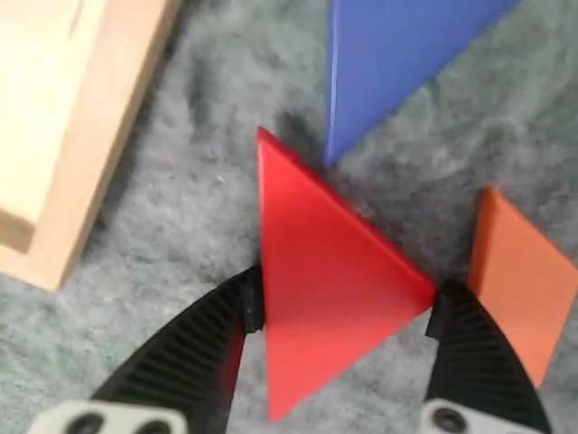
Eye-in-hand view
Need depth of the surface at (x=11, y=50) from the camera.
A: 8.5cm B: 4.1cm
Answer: A
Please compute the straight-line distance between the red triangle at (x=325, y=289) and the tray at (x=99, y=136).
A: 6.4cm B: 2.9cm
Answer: A
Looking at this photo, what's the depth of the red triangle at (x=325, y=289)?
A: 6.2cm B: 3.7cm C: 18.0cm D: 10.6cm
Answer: D
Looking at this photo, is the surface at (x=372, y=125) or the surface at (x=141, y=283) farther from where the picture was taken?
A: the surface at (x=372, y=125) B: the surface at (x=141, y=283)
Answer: B
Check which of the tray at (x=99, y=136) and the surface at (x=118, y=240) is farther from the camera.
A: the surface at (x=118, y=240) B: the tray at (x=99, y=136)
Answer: A
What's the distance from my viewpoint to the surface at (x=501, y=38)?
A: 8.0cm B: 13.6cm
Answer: A
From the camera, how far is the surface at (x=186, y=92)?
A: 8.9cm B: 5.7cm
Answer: A
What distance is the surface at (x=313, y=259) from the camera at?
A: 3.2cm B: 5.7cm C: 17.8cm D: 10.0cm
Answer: D
